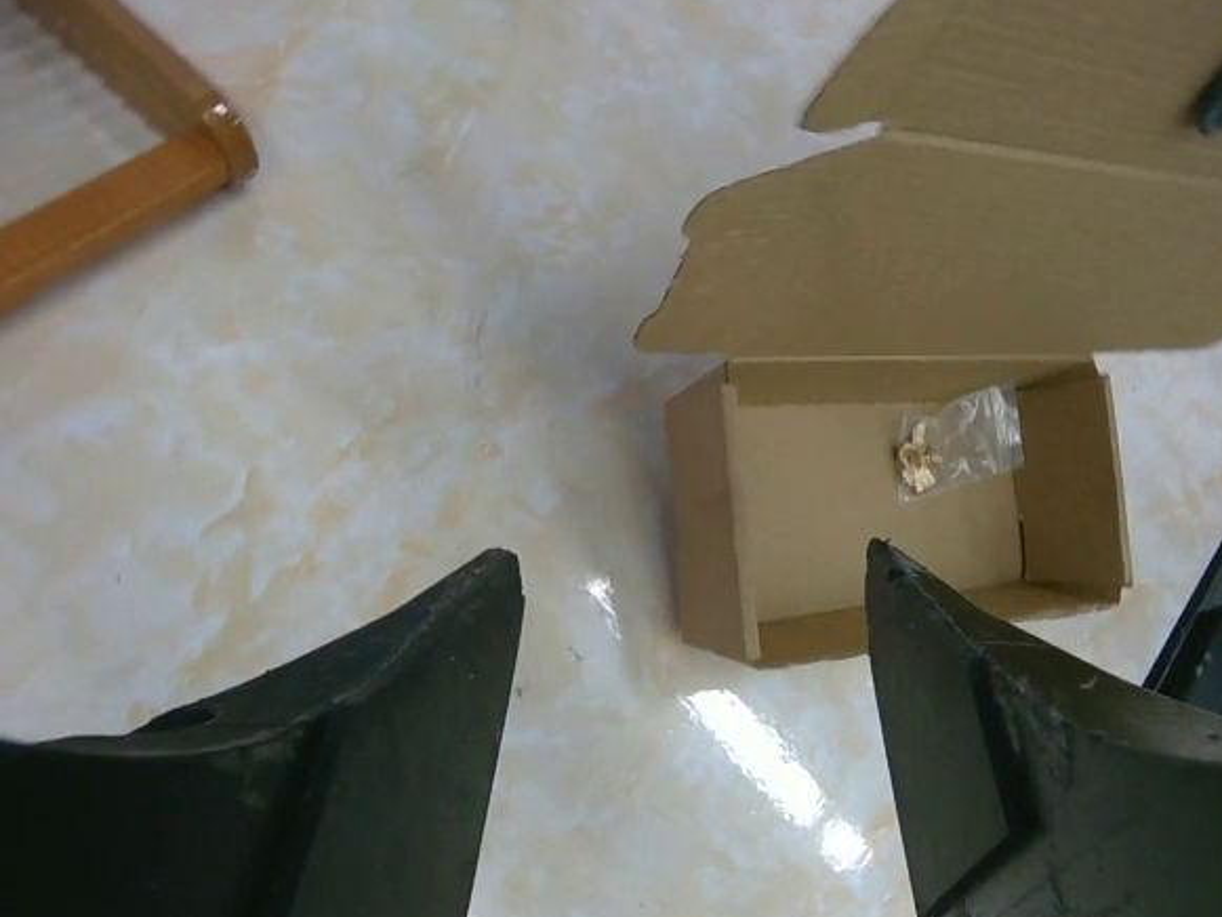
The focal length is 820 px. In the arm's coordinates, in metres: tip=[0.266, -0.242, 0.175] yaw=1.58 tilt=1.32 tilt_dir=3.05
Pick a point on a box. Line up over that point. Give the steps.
Box: at (1040, 217)
Where the gripper would land: (534, 696)
Error right in the picture ≈ 0.115 m
Error up in the picture ≈ 0.124 m
Picture right, in the arm's axes = (cos(yaw), sin(yaw)) = (cos(1.58), sin(1.58)) = (-0.009, 1.000)
Picture up, in the arm's axes = (-sin(yaw), cos(yaw)) = (-1.000, -0.009)
Move = error right × picture right + error up × picture up = 0.115 × (-0.009, 1.000) + 0.124 × (-1.000, -0.009) = (-0.125, 0.114) m
Target = tip + move = (0.266, -0.242) + (-0.125, 0.114) = (0.141, -0.128) m
Distance to move = √((-0.125)² + 0.114²) = 0.169 m
Already lined up (within 0.02 m)? 0.169 ≥ 0.02, so no
